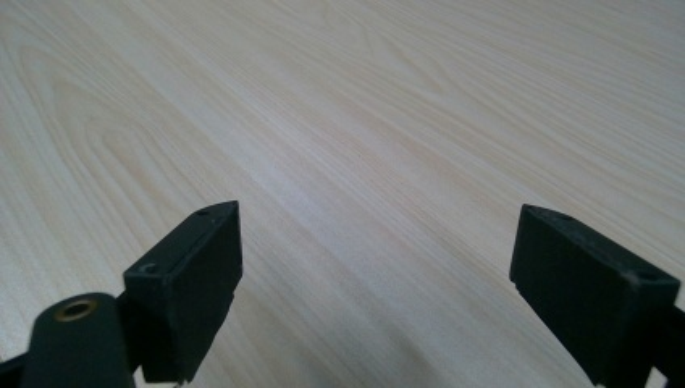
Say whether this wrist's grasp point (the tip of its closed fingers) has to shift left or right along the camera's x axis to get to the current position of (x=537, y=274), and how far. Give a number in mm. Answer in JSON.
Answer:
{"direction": "right", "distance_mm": 41}

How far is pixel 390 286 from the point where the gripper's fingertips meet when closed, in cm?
4.6

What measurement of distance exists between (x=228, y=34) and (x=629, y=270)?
9.70 inches

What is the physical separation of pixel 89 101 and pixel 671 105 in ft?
1.21

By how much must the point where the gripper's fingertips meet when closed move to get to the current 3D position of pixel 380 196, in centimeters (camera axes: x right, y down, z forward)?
(1.0, -0.5, 5.8)

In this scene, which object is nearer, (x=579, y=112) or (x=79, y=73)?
(x=79, y=73)

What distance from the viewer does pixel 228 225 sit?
0.09 m

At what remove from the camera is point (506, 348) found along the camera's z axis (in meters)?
0.13

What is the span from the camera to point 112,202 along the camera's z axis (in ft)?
0.50

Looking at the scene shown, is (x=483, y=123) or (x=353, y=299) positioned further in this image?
(x=483, y=123)

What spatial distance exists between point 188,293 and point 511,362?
12.1 cm

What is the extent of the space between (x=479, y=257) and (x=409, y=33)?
0.599 feet

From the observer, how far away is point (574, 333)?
7.6 cm

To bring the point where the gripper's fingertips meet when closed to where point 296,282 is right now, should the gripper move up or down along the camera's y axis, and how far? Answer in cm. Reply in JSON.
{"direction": "down", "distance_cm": 2.9}

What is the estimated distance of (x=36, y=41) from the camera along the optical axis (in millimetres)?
210

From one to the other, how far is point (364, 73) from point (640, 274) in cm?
19.0

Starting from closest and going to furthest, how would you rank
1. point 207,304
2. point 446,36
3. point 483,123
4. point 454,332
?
point 207,304
point 454,332
point 483,123
point 446,36

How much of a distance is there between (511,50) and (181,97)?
0.23 metres

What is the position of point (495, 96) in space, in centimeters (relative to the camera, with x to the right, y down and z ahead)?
(10.0, -6.3, 22.7)

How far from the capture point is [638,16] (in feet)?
1.07

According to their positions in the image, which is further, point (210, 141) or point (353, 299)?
point (210, 141)

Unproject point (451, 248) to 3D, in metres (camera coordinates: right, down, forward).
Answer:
(0.049, 0.024, 0.157)

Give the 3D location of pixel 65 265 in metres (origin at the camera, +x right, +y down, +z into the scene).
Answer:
(-0.107, 0.028, 0.135)

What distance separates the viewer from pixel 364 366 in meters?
0.12

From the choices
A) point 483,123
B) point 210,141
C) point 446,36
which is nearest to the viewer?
point 210,141

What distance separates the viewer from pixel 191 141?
178 mm

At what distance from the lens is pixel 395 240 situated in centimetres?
15.7
